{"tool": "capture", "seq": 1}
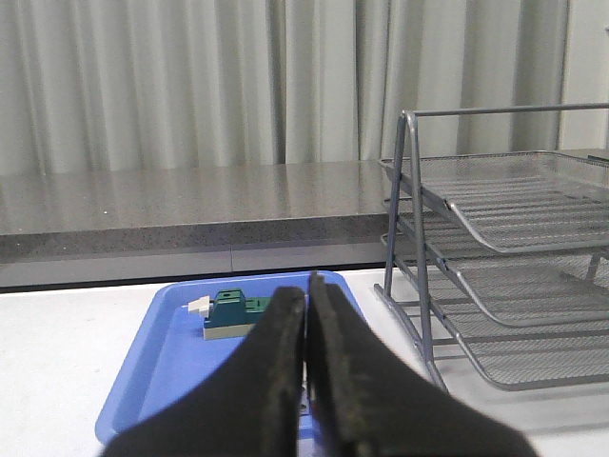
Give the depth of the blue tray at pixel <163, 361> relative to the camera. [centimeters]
51.7
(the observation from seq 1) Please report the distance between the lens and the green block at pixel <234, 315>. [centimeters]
55.6
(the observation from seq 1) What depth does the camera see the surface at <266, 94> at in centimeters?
120.9
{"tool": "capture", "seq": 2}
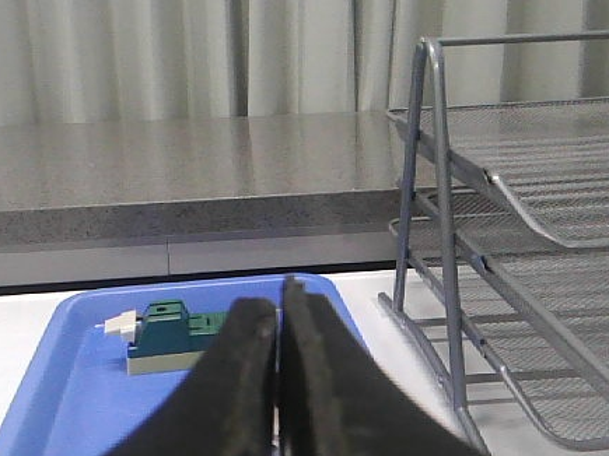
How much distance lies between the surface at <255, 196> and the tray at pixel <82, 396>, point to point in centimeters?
28.2
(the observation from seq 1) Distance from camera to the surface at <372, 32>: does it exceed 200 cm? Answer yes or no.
No
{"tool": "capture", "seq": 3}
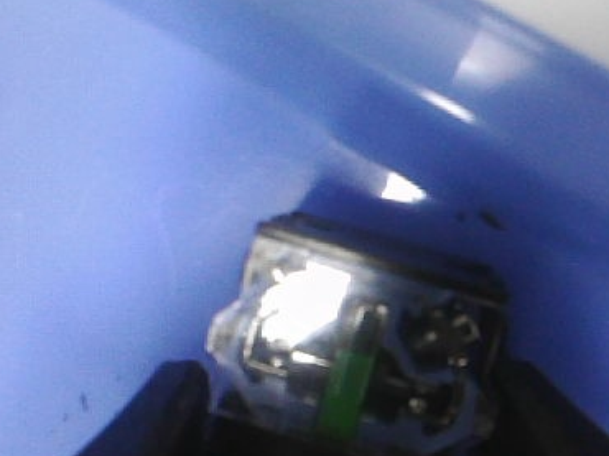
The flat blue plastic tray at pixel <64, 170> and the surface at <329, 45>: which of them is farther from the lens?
flat blue plastic tray at pixel <64, 170>
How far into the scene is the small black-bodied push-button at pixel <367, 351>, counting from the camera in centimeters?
9.7
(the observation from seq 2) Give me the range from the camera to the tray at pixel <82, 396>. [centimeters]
53.3
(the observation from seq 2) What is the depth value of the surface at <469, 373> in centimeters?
53.9
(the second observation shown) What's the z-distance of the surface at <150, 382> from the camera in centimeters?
55.2
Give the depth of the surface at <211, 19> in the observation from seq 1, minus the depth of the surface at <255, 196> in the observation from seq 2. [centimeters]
41.1
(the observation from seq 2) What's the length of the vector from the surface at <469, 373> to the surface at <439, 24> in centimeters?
94.0
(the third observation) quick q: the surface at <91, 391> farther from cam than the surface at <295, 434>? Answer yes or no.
Yes
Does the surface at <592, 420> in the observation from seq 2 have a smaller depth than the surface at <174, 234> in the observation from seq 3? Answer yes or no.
No
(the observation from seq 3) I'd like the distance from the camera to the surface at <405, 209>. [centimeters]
11.6
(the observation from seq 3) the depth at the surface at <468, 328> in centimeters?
9.7
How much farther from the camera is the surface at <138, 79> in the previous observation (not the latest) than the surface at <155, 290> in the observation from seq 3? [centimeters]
108.4
